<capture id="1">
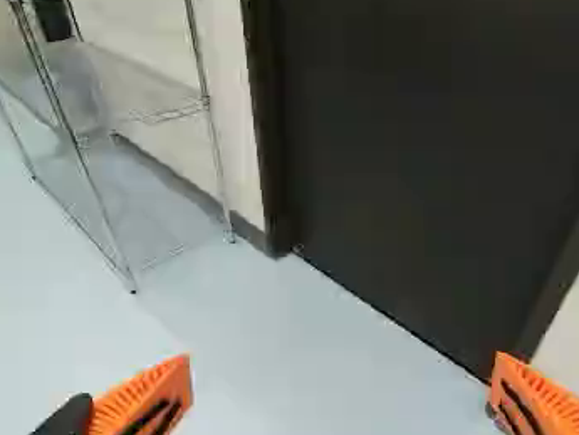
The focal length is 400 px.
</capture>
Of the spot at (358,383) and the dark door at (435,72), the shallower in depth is the dark door at (435,72).
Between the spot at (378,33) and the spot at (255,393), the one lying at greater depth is the spot at (255,393).
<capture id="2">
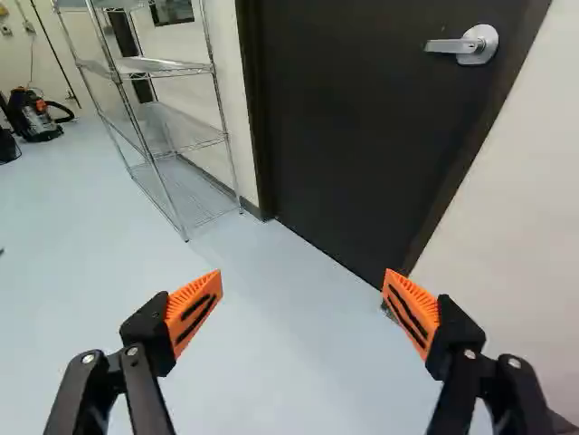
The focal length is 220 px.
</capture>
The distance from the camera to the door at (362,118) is 748 millimeters.
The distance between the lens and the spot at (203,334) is 965 millimeters.
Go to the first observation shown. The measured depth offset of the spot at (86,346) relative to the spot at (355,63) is 289 millimeters.
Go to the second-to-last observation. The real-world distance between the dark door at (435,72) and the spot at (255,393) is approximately 918 millimeters.
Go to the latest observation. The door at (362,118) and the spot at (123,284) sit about 1403 millimeters from each other.
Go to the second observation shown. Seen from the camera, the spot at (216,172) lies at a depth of 1733 millimeters.
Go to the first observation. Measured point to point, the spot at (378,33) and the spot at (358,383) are 891 millimeters apart.
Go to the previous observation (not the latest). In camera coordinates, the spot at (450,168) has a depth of 876 millimeters.
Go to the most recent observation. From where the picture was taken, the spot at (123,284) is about 1142 millimeters away.
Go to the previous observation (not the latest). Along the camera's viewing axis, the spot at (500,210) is 816 millimeters out.
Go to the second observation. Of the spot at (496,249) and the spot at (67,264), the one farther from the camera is the spot at (67,264).
